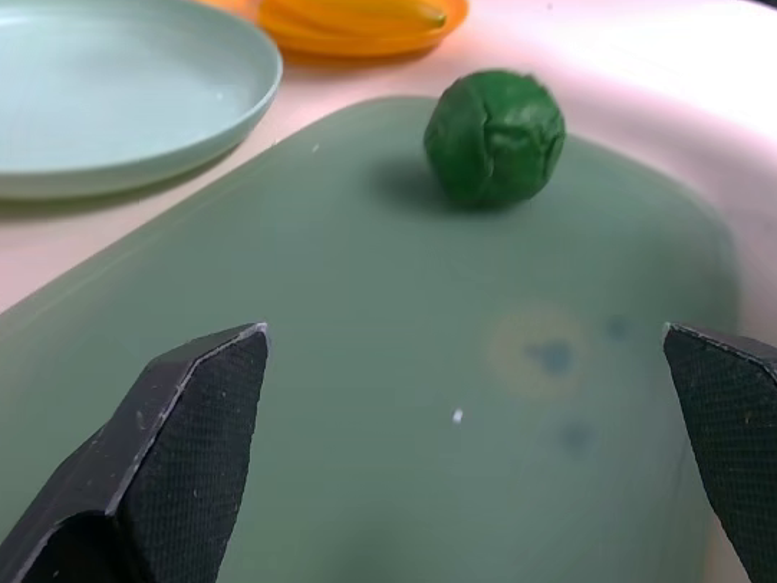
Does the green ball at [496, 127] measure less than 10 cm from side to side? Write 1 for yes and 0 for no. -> 1
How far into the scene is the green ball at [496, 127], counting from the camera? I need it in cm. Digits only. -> 21.9
